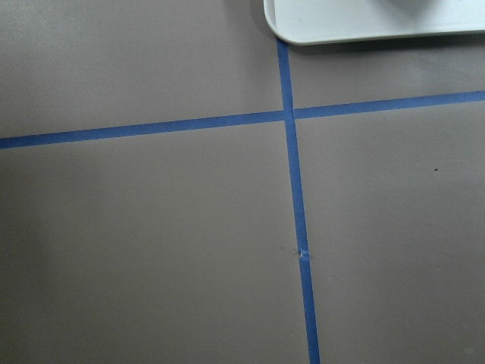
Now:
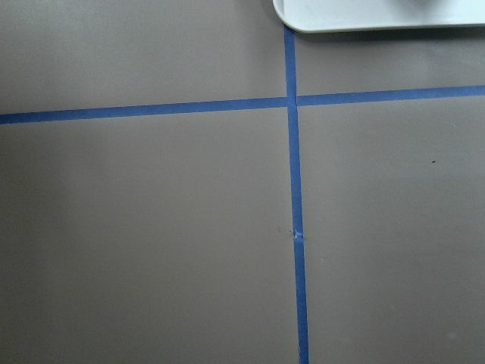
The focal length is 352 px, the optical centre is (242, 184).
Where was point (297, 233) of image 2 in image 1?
[302, 251]
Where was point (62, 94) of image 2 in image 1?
[46, 116]
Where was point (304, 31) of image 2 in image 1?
[298, 43]
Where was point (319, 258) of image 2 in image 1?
[327, 277]
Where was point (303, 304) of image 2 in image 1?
[313, 327]
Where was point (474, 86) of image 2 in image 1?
[469, 93]
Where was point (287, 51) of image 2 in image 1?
[281, 64]
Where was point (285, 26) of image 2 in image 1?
[278, 40]
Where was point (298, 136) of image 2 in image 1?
[297, 149]
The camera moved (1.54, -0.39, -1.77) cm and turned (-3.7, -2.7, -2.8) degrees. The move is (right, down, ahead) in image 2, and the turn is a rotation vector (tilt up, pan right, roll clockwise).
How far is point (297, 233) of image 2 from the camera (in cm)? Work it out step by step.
Match in image 1: (302, 251)
Lens distortion: small
Corrected for the turn = (302, 251) rotated by (3.7, 2.7, 2.8) degrees = (316, 231)
Shift in x = 316 - 297 = 19 px
Pixels from centre = 316 - 242 = 74 px
Depth = (focal length * move right - pixels from centre * move ahead) / shift = (352 * 1.54 - 74 * (-1.77)) / 19 = (542.08 - (-130.98)) / 19 = 673.06 / 19 = 35.4 cm
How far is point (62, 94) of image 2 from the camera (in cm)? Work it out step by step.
Match in image 1: (46, 116)
Lens distortion: small
Corrected for the turn = (46, 116) rotated by (3.7, 2.7, 2.8) degrees = (68, 85)
Shift in y = 85 - 94 = -9 px, too small to triangulate
Depth ~ 35.5 cm
